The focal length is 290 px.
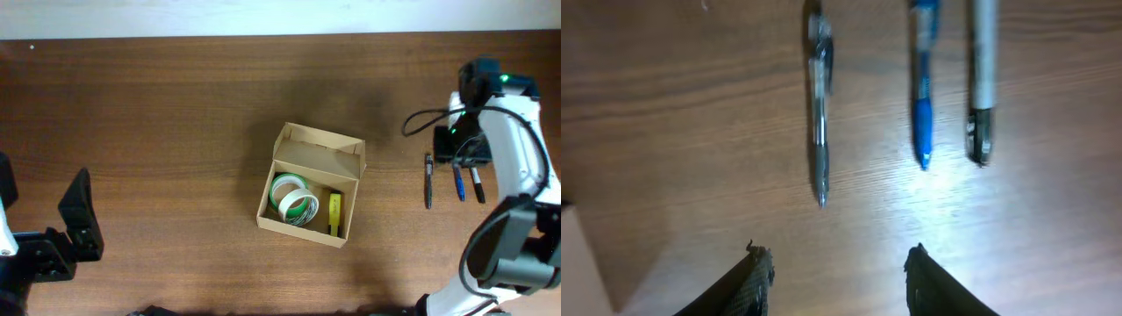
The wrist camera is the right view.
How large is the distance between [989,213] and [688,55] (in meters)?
0.269

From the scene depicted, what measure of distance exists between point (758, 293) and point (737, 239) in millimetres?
172

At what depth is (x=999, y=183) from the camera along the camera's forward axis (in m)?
0.244

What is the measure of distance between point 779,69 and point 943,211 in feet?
0.589

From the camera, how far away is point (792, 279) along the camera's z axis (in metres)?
0.269

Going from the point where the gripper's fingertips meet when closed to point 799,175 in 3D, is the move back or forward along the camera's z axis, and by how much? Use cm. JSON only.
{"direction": "forward", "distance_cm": 12.1}

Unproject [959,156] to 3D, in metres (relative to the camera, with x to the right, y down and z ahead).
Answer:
(0.096, -0.001, 0.225)

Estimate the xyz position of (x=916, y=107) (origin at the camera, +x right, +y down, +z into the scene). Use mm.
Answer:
(54, -34, 197)

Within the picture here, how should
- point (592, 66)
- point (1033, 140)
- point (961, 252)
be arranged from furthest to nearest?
point (961, 252), point (1033, 140), point (592, 66)

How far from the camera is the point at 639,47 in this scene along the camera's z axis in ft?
0.540

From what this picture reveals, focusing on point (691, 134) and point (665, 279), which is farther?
point (665, 279)

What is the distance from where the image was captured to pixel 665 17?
159mm

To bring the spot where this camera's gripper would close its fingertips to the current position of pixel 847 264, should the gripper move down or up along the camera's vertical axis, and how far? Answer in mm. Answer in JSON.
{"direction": "down", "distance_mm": 66}

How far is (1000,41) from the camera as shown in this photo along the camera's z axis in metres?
0.187

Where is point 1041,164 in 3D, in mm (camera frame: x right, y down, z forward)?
(172, 6, 239)

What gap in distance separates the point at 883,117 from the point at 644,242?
215 mm

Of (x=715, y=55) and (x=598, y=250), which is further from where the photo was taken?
(x=598, y=250)

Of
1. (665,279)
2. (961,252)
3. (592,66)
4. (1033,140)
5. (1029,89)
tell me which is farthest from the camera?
(961,252)

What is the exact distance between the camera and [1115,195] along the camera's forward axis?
0.879ft

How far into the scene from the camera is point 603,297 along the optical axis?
0.811 ft

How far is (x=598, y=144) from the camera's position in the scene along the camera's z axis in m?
0.188

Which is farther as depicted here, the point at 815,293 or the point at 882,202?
the point at 815,293

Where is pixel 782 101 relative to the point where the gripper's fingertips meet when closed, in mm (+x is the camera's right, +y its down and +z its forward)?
(-37, -72, 94)

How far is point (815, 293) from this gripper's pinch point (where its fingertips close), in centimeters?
21.4

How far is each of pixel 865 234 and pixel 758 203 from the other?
9.7 cm

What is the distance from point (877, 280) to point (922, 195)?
0.345ft

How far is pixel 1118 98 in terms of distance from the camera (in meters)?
0.218
